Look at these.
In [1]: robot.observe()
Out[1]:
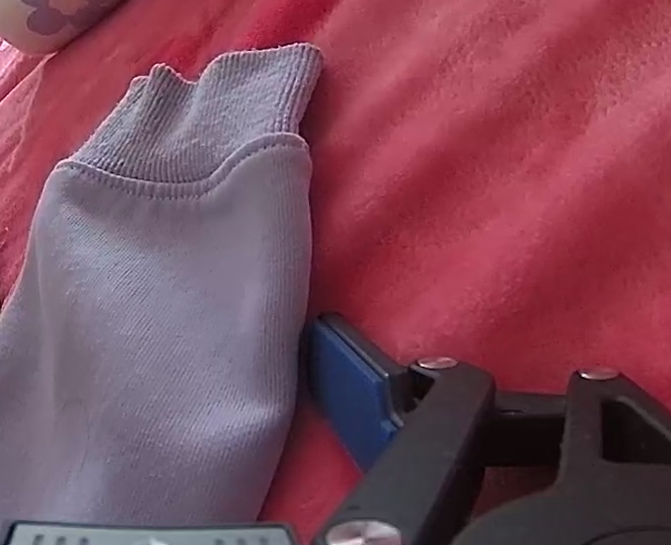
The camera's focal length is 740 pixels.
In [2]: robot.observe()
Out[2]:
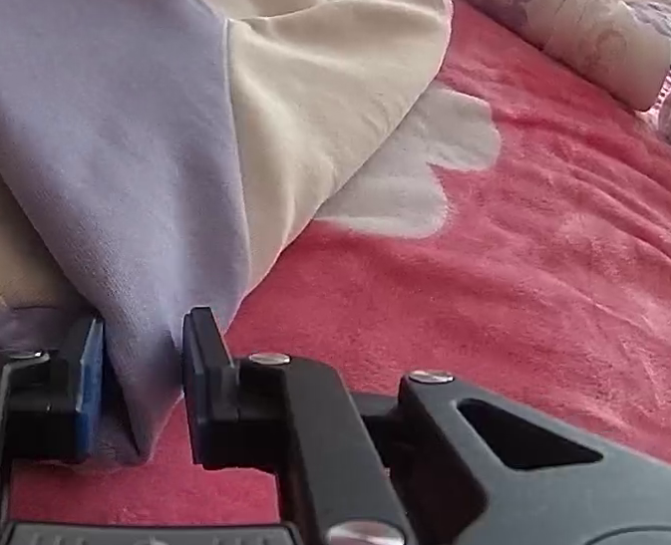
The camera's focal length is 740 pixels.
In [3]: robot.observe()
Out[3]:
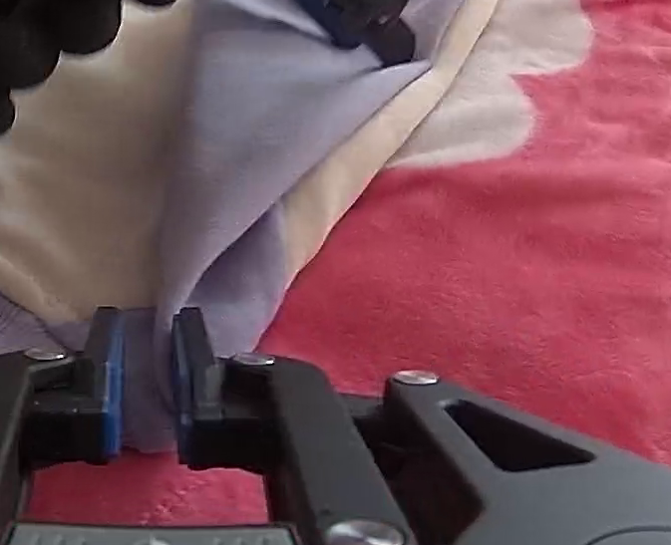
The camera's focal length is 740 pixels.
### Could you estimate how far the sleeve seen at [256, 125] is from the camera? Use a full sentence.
The sleeve seen at [256, 125] lies at roughly 22.6 cm from the camera.

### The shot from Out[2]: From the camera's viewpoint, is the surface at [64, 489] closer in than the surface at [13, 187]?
yep

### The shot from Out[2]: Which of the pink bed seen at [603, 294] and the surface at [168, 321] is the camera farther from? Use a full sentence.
Between the surface at [168, 321] and the pink bed seen at [603, 294], the one that lies farther from the camera is the pink bed seen at [603, 294].

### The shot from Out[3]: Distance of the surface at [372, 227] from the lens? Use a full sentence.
The surface at [372, 227] is at a depth of 23.3 cm.

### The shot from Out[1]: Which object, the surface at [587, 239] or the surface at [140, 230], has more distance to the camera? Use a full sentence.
In terms of distance to the camera, between the surface at [587, 239] and the surface at [140, 230] the larger belongs to the surface at [140, 230].

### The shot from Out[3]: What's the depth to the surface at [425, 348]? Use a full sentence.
The surface at [425, 348] appears at a camera distance of 20.3 cm.

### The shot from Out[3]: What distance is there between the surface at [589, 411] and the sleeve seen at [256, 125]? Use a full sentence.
The vector from the surface at [589, 411] to the sleeve seen at [256, 125] has a length of 13.1 cm.

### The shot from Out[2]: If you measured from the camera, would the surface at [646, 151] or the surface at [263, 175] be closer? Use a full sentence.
Comparing the surface at [646, 151] and the surface at [263, 175], the smaller distance from the camera belongs to the surface at [263, 175].

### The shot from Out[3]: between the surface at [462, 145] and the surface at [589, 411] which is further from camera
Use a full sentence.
Ranking the surface at [462, 145] and the surface at [589, 411] by depth, the farther comes out as the surface at [462, 145].

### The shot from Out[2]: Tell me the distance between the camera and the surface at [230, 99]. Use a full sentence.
The surface at [230, 99] has a depth from the camera of 21.1 cm.

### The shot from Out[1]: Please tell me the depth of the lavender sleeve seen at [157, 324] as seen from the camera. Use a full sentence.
Judging by eye, the lavender sleeve seen at [157, 324] is 16.0 cm from the camera.

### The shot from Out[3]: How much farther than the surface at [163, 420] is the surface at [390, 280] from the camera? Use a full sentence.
How much farther the surface at [390, 280] is than the surface at [163, 420] from the camera: 6.1 cm.

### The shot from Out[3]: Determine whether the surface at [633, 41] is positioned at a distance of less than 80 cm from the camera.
yep

